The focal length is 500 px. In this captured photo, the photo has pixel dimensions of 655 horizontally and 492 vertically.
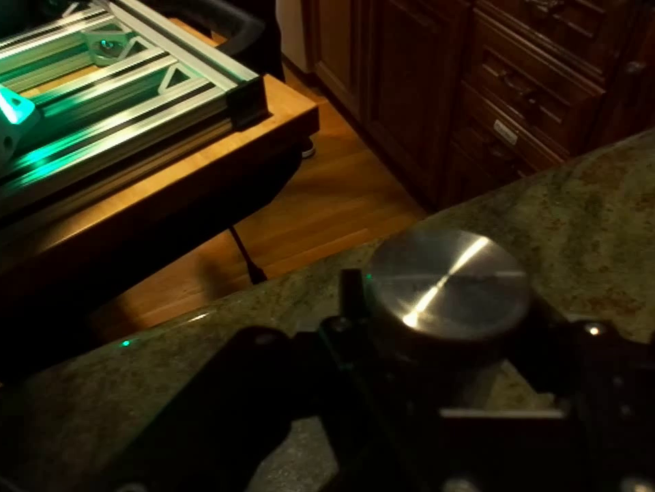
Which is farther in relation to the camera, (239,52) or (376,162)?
(376,162)

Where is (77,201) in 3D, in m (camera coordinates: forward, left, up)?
(0.378, 0.188, 0.033)

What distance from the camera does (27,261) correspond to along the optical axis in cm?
35.1

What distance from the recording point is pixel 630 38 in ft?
2.494

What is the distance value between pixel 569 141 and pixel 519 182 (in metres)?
0.666

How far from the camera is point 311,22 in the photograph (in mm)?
1885

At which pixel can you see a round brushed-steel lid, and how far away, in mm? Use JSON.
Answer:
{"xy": [449, 283], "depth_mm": 135}

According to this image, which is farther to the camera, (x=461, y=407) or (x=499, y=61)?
(x=499, y=61)

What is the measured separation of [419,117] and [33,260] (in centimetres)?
121.0

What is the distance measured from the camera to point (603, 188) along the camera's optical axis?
0.361 meters

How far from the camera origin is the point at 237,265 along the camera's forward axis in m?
1.534

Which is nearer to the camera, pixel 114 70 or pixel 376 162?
pixel 114 70

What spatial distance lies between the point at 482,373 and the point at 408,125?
1418 mm

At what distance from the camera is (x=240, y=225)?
1644mm

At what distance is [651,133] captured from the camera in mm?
402

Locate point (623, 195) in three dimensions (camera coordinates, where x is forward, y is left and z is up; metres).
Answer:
(0.356, -0.212, 0.036)

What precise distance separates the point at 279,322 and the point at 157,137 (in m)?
0.197

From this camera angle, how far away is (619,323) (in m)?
0.286
